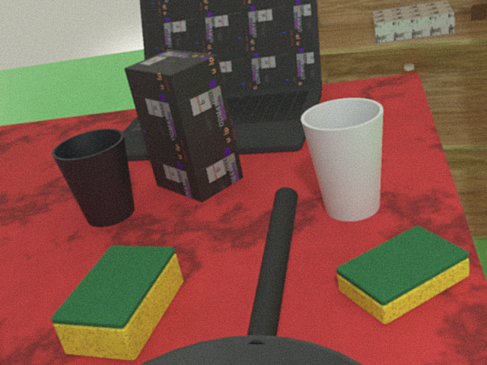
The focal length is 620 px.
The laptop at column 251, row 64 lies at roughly 99.6 cm from the camera.
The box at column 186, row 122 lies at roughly 68.8 cm from the camera.
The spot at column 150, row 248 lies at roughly 58.3 cm from the camera.
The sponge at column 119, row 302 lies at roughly 51.6 cm from the camera.
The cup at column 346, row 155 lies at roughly 59.2 cm from the camera.
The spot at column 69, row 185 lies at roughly 70.4 cm from the camera.
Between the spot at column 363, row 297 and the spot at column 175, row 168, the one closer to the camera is the spot at column 363, row 297.
